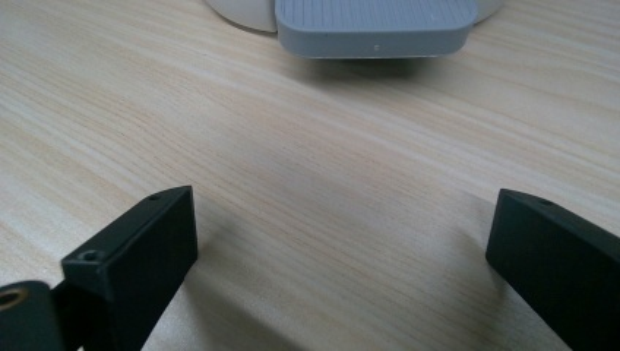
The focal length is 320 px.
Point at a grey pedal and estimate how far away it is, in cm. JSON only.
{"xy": [373, 24], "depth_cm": 10.0}
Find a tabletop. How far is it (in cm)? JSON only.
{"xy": [307, 182], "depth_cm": 11.1}
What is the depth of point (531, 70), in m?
0.136
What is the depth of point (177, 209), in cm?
7.1
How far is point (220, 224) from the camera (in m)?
0.105
